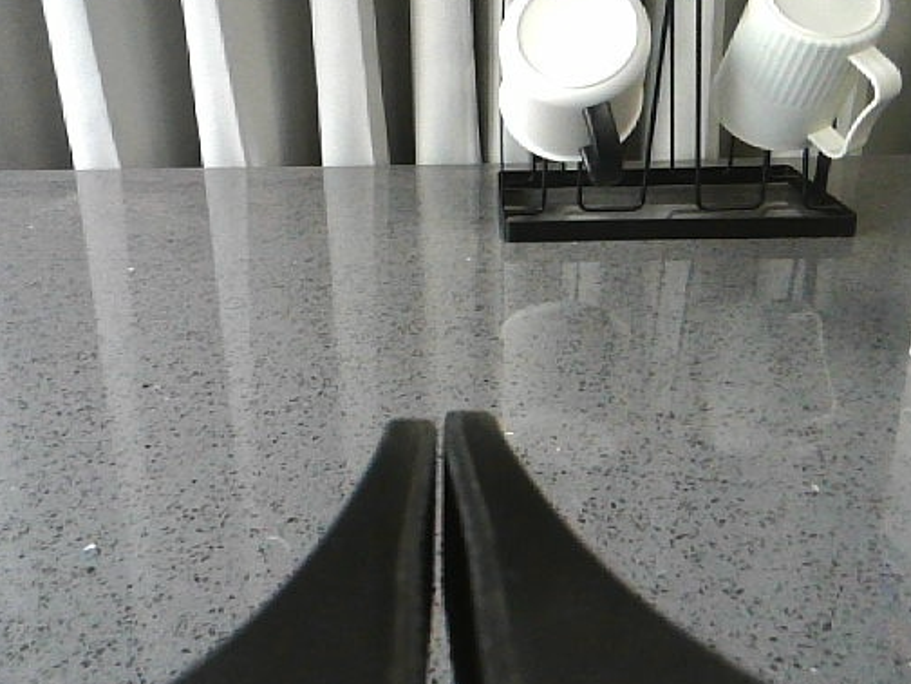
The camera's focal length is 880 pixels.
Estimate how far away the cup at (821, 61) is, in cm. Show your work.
Real span ≈ 9.7 cm
Endpoints: (738, 26), (896, 93)
Span in pixels = √((896 - 738)² + (93 - 26)²) = 172 px
Depth = focal length × real span / span in pixels = 880 × 9.7 / 172 = 49.6 cm
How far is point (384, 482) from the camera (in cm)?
9.4
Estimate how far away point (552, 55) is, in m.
0.50
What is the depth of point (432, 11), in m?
0.72
